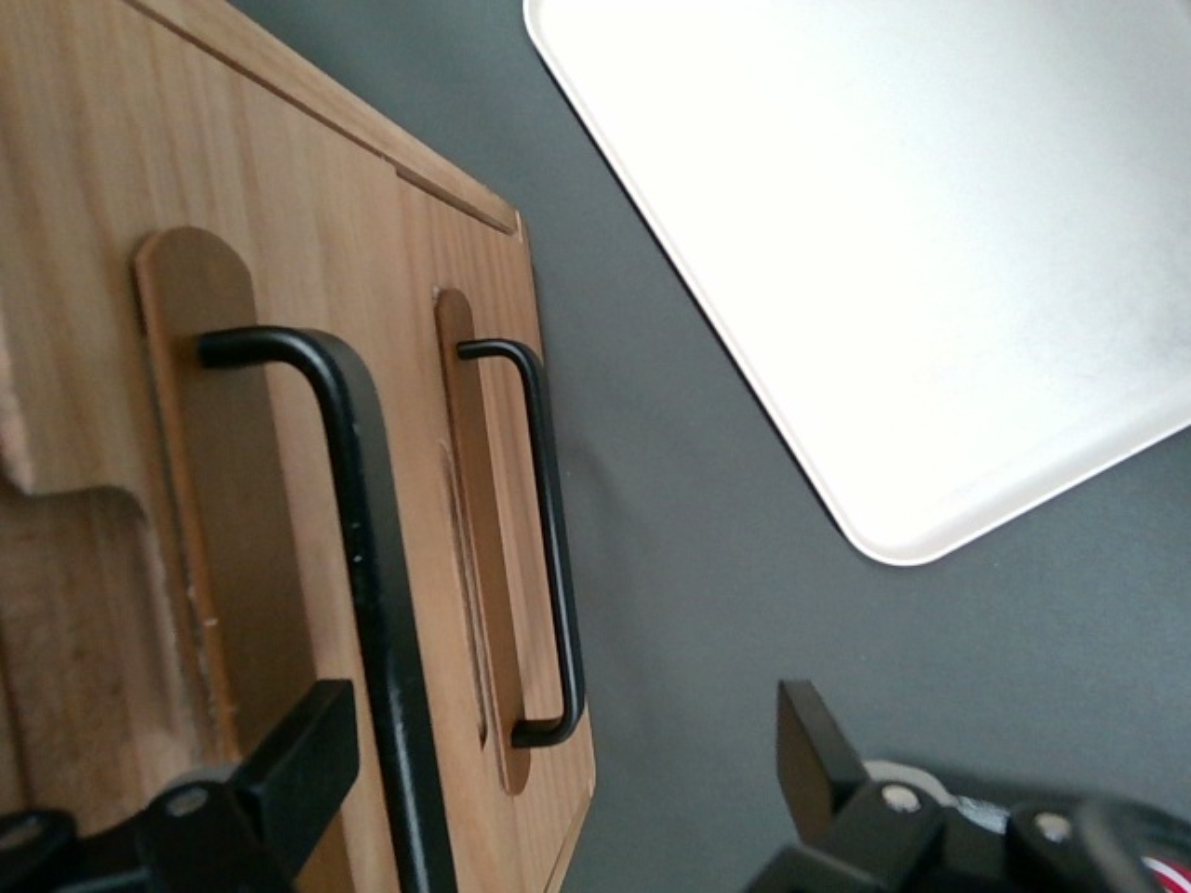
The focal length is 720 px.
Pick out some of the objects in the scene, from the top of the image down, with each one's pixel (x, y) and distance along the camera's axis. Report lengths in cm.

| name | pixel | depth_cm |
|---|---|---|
| white tray | [944, 246] | 36.9 |
| wooden cabinet | [173, 577] | 13.0 |

